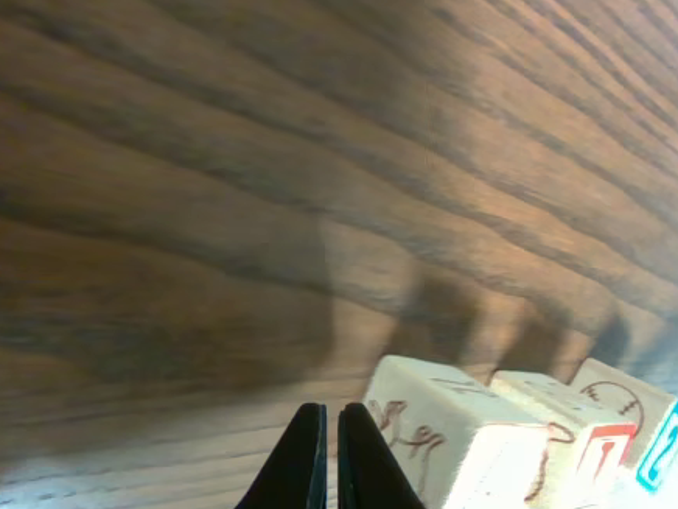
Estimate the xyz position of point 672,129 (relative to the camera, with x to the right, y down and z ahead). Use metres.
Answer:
(0.113, -0.042, 0.171)

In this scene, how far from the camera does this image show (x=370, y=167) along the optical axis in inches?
3.98

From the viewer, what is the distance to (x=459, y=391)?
4.36 inches

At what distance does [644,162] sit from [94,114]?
166 mm

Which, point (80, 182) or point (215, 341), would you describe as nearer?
point (80, 182)

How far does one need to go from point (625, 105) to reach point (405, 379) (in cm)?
10.7

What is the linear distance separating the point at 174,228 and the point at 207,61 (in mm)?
27

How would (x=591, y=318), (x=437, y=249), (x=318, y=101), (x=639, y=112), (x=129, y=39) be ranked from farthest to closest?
1. (x=591, y=318)
2. (x=639, y=112)
3. (x=437, y=249)
4. (x=318, y=101)
5. (x=129, y=39)

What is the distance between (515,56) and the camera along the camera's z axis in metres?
0.116

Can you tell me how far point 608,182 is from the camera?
0.515ft

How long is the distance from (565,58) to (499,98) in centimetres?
2.5

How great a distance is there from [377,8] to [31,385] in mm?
85

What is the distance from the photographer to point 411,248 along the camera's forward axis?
0.114 metres

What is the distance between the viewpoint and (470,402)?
0.106 meters

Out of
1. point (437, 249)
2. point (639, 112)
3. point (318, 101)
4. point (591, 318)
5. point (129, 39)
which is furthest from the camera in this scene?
point (591, 318)

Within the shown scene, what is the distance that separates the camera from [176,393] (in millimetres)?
90

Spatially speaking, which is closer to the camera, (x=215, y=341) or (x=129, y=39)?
(x=129, y=39)

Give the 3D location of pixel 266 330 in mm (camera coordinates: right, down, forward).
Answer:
(-14, 15, 98)

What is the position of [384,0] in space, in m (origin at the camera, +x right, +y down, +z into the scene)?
(0.008, -0.046, 0.092)

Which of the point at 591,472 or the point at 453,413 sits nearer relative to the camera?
the point at 453,413

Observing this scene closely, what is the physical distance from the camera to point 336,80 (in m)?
0.091

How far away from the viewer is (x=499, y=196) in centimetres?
12.7
